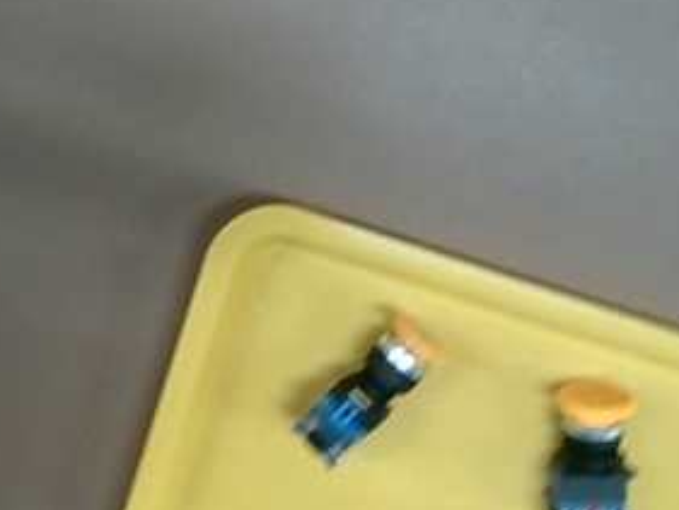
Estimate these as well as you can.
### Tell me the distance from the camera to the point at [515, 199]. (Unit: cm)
The distance from the camera to the point at [515, 199] is 47.3 cm.

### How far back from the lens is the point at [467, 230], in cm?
The scene depth at the point at [467, 230] is 47.6 cm.

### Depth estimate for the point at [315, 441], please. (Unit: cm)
The distance between the lens and the point at [315, 441] is 46.8 cm.

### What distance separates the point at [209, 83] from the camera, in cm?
The camera sees the point at [209, 83] at a depth of 45.6 cm.

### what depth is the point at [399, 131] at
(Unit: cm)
The point at [399, 131] appears at a camera distance of 46.3 cm.

